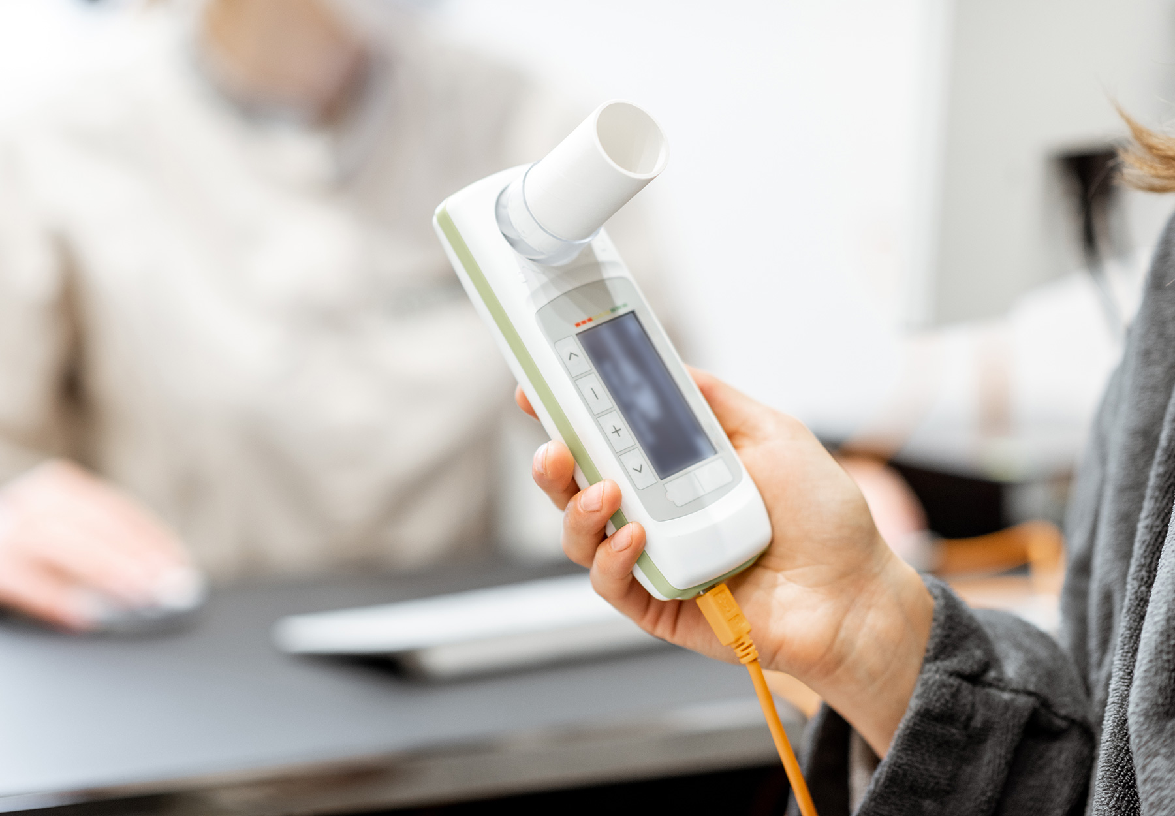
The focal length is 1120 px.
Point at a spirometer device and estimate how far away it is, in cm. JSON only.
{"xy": [605, 348], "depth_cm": 39.3}
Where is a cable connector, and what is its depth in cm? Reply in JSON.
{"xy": [728, 621], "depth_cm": 39.1}
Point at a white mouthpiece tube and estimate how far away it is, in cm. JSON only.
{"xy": [581, 183], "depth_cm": 34.7}
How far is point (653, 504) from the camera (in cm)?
38.2
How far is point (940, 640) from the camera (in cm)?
39.2
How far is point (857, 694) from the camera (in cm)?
40.3
